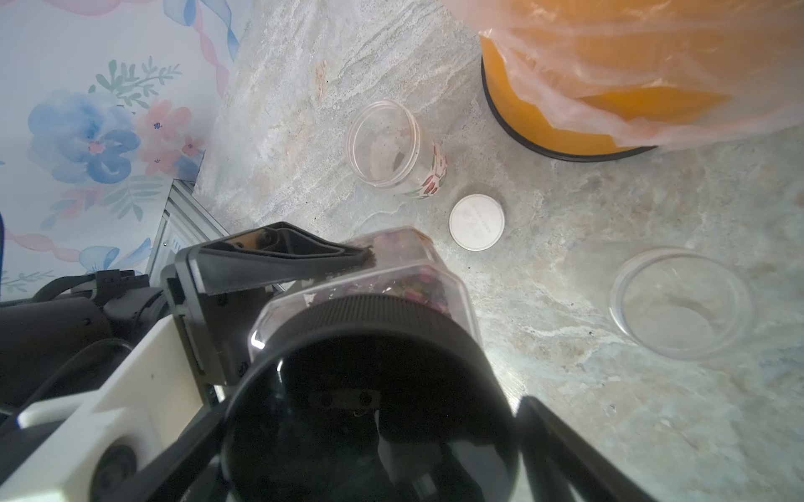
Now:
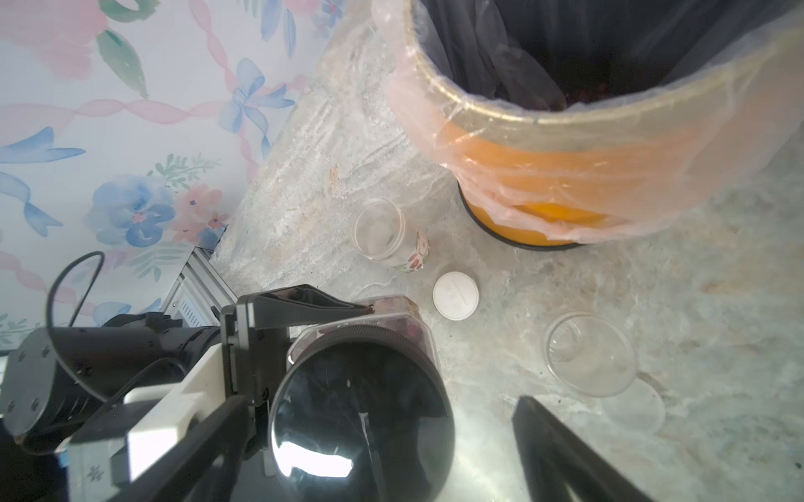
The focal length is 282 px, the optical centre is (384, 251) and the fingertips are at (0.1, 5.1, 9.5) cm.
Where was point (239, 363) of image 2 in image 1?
[198, 339]
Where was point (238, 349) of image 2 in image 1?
[192, 322]
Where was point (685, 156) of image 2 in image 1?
out of view
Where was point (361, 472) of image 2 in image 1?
out of view
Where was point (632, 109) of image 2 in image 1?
out of view
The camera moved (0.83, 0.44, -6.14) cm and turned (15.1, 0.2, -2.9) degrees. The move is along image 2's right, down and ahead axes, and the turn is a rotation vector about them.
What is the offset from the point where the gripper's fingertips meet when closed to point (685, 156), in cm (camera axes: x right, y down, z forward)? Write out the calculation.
In image 1: out of view, so can't triangulate
Estimated depth ≈ 14.6 cm
Right of the camera ≈ 15.6 cm
Down from the camera ≈ -4.6 cm
Offset = (right, down, depth) − fingertips = (15.6, -4.6, 14.6) − (0.1, 5.1, 9.5) = (15.5, -9.7, 5.1) cm
Between the fingers? no
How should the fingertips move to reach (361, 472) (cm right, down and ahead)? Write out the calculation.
In image 1: out of view, so can't triangulate
Estimated depth ≈ 12.3 cm
Right of the camera ≈ -1.0 cm
Down from the camera ≈ 9.1 cm
Offset = (right, down, depth) − fingertips = (-1.0, 9.1, 12.3) − (0.1, 5.1, 9.5) = (-1.1, 4.0, 2.8) cm
Between the fingers? no
